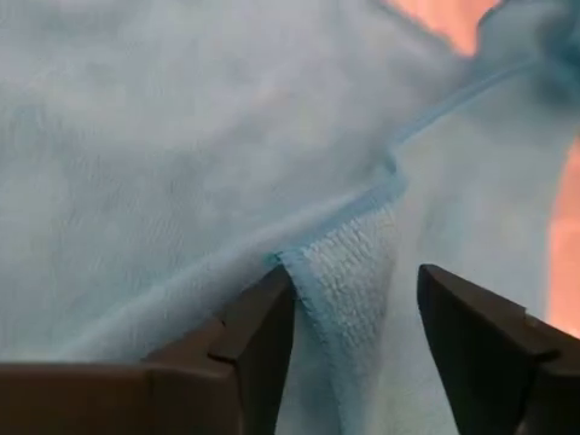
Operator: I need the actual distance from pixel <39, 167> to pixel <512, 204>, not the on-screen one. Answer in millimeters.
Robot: 197 millimetres.
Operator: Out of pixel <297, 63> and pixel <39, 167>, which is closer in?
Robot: Pixel <39, 167>.
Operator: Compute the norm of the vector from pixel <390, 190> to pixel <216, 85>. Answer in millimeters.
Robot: 82 millimetres.
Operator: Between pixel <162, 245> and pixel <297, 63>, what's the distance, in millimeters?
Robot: 105 millimetres.
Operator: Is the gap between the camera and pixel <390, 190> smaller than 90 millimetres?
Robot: No.
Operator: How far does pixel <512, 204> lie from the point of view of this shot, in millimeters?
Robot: 186 millimetres.
